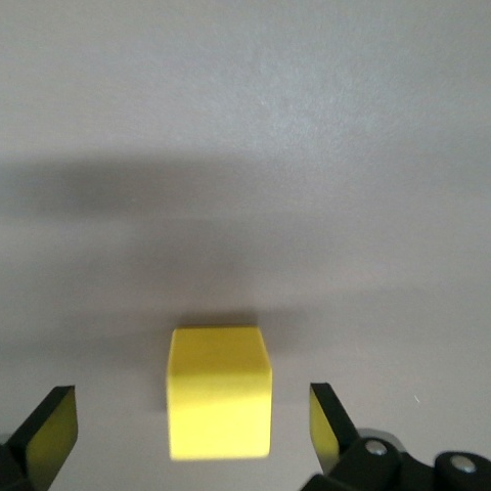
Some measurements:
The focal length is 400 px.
For this image, determine the depth of the block.
=> 18.2 centimeters
Is the width of the block above 9 centimeters? (Y/N)
=> N
